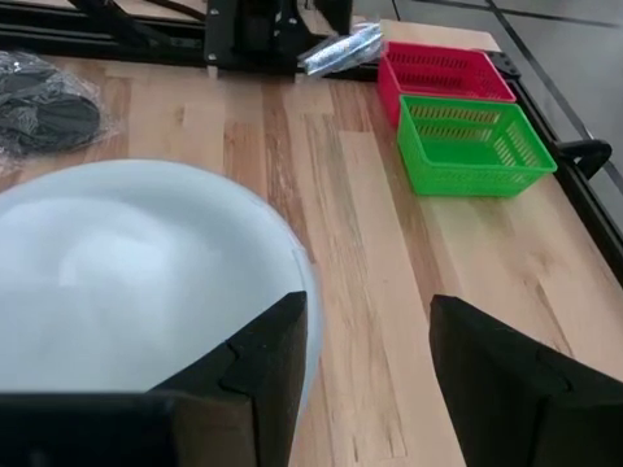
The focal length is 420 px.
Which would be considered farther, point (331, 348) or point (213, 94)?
point (213, 94)

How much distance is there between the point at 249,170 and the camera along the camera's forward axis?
438 millimetres

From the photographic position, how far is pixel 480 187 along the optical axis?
44.4 cm

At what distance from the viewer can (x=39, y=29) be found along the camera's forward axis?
504 mm

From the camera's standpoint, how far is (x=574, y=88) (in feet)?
8.125

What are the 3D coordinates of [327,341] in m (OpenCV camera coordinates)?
(0.014, 0.088, 0.339)

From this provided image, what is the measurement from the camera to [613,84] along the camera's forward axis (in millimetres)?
2590

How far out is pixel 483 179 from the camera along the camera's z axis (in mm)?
432

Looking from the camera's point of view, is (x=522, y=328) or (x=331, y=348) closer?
(x=331, y=348)

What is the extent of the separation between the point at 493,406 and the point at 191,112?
469 millimetres

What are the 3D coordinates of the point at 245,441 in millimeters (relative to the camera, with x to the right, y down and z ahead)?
(-9, 28, 57)

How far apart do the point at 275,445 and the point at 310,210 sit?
35.0 centimetres

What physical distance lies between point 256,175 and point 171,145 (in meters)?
0.094

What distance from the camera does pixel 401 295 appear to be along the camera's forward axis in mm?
375

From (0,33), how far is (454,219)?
1.787 feet

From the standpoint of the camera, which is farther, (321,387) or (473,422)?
(321,387)

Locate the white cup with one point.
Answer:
(108, 299)

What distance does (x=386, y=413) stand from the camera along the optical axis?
12.23 inches
